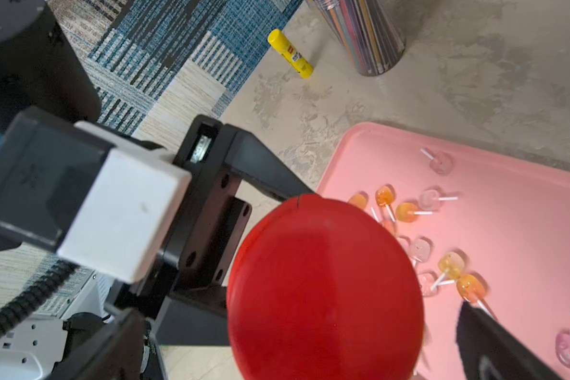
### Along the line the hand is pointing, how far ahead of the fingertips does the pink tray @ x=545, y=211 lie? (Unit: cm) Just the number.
17.9

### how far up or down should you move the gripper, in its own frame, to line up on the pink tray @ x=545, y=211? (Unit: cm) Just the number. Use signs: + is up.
-9.3

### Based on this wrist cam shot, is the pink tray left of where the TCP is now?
No

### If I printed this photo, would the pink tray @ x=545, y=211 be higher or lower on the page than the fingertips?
Higher

